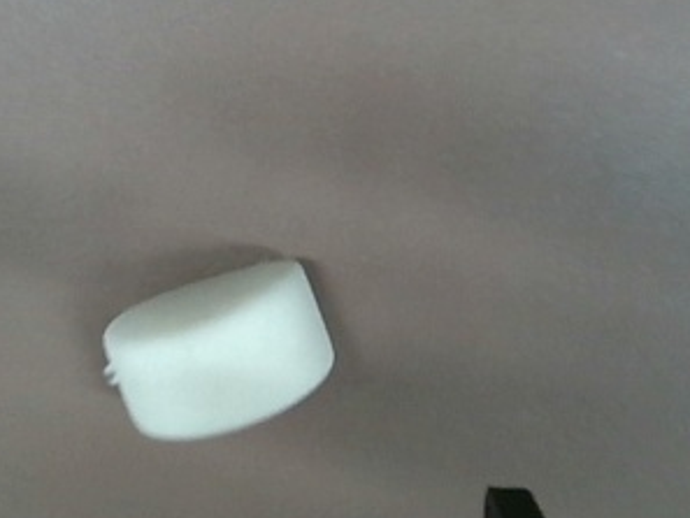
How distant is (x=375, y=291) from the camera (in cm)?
28.8

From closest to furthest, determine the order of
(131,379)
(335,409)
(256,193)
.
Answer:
(131,379)
(256,193)
(335,409)

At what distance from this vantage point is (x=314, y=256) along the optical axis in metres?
0.283

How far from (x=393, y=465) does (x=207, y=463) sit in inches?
2.40

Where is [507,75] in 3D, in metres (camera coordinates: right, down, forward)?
(0.049, -0.056, 0.275)

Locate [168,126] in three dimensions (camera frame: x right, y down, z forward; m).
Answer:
(-0.054, -0.040, 0.268)

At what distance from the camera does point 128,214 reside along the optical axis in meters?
0.274

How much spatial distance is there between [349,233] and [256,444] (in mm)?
76

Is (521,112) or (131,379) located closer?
(131,379)

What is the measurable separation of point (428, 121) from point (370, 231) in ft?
0.125

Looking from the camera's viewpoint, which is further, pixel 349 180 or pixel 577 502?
pixel 577 502

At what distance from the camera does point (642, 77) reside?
279 millimetres

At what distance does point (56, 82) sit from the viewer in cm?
26.1

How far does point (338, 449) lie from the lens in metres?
0.300

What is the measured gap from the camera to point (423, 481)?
0.306 m

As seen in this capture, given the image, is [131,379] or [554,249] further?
[554,249]

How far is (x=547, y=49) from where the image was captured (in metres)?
0.274

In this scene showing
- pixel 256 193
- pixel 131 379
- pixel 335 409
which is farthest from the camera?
pixel 335 409

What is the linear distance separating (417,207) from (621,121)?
0.068 metres

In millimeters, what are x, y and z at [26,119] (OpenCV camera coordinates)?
(-96, -42, 263)

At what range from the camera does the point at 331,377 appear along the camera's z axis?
0.293m

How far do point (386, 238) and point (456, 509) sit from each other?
0.097 m

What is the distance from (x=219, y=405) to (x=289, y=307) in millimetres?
34
